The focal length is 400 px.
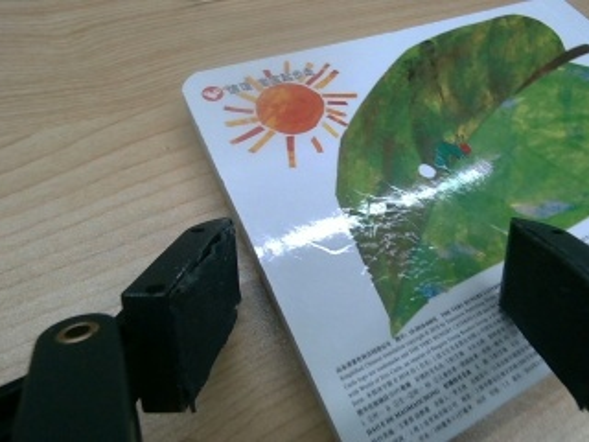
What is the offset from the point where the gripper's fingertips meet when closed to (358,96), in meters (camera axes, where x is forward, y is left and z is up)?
(0.023, -0.002, 0.050)

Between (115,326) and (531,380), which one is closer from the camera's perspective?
(115,326)

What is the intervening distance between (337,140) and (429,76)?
54mm

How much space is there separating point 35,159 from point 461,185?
0.130 m

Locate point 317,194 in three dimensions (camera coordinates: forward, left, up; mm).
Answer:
(107, -6, 7)

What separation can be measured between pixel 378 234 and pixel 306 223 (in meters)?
0.019

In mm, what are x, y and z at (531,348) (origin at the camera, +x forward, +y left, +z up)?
(89, -56, -30)

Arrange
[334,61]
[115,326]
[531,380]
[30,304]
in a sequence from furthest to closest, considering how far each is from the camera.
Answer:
[334,61] > [30,304] > [531,380] > [115,326]

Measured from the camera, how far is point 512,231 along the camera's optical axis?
8.6 centimetres

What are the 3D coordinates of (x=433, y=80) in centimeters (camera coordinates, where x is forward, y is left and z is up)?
(14.5, -5.2, 5.3)

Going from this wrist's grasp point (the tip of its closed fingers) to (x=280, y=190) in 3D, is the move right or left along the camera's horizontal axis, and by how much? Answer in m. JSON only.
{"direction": "left", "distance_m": 0.024}

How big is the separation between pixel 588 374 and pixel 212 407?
0.262 feet

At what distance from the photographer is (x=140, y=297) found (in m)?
0.064

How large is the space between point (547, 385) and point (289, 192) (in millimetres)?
79

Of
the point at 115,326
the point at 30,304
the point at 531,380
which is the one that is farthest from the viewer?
the point at 30,304

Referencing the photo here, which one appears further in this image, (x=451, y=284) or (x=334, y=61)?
(x=334, y=61)

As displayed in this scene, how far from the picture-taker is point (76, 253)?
0.380ft

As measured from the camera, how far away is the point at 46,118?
0.458 feet

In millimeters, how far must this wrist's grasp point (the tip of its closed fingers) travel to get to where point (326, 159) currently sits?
28

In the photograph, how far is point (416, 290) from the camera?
95 mm

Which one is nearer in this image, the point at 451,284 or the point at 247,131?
the point at 451,284

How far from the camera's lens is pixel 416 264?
0.321ft

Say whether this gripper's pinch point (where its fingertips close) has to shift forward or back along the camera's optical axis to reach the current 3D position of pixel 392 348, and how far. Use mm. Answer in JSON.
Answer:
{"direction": "back", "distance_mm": 24}

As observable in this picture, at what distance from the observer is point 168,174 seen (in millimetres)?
131

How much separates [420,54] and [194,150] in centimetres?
9.5

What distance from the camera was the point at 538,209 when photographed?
11.1 cm

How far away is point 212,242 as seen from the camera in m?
0.083
